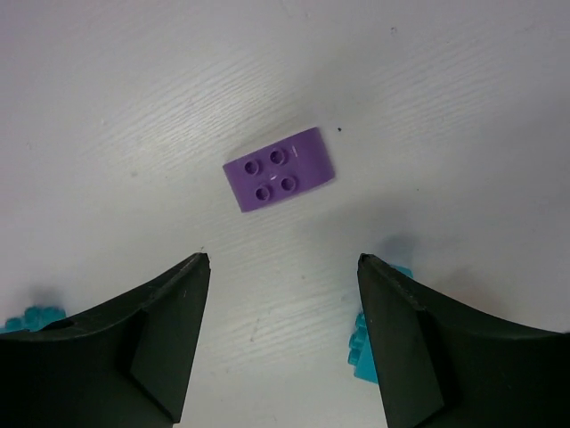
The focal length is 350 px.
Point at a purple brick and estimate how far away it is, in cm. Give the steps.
Pixel: (294, 165)
Endpoints: (232, 189), (326, 152)
Apparent size = sqrt((326 - 232)^2 + (189 - 152)^2) = 101 px
Physical size ≈ 5.9 cm
Distance = focal length * physical size / apparent size = 350 * 5.9 / 101 = 20.4 cm
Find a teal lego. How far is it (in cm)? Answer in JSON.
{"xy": [361, 358], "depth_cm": 20.2}
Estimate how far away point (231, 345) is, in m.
0.254
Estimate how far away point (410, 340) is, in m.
0.087
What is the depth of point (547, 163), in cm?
18.5
